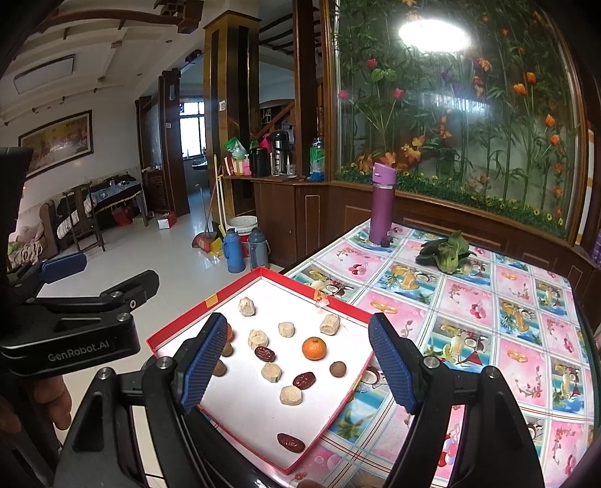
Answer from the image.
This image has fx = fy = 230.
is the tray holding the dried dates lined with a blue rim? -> no, the rim of that tray is red.
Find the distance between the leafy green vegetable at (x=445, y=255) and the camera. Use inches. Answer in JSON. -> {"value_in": 17.7}
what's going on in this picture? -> a gripper is held over a table with a colorful patterned cover, where a shallow white tray holds an orange fruit, some dark red dates and other small round items, with a living area in the background.
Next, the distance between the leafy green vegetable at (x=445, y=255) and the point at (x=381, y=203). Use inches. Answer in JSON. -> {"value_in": 8.4}
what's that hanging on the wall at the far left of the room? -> it's a framed picture.
